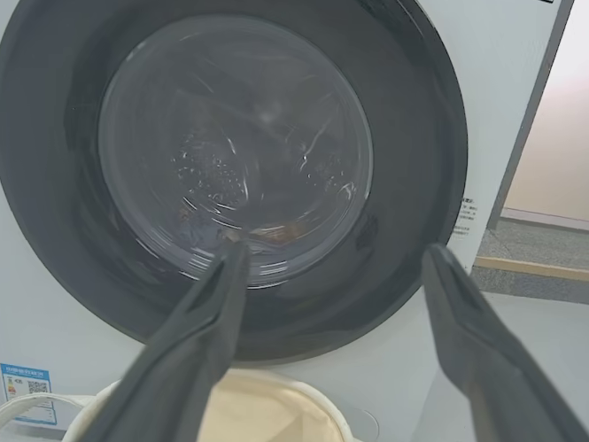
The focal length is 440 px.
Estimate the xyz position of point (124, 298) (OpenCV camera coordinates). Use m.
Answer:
(-0.192, 0.088, 0.521)

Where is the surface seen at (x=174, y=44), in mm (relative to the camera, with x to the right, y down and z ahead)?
(-124, -183, 458)

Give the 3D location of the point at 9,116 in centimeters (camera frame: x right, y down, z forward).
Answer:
(-27.7, -10.3, 44.8)

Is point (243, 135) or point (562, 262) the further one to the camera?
point (562, 262)

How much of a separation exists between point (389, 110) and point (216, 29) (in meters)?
0.19

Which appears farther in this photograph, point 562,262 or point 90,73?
point 562,262

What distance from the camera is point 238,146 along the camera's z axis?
522mm

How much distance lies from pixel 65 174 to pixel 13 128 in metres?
0.06

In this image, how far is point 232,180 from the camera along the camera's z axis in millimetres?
547

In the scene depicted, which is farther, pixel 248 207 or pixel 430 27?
pixel 248 207

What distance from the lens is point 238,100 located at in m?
0.48

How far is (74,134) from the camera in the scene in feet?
1.58

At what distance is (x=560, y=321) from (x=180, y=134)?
1209 mm

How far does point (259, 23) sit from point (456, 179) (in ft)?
0.84

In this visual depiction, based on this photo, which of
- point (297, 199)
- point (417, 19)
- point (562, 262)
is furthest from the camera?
point (562, 262)

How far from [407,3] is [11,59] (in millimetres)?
376

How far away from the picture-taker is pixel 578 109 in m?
1.36

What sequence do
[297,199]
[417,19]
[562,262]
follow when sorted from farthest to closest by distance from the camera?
[562,262]
[297,199]
[417,19]

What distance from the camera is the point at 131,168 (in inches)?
21.11

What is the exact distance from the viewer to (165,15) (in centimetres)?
43.4

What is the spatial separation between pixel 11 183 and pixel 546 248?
1.48 metres

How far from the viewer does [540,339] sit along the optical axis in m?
1.10

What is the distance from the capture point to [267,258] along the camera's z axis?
1.858 feet
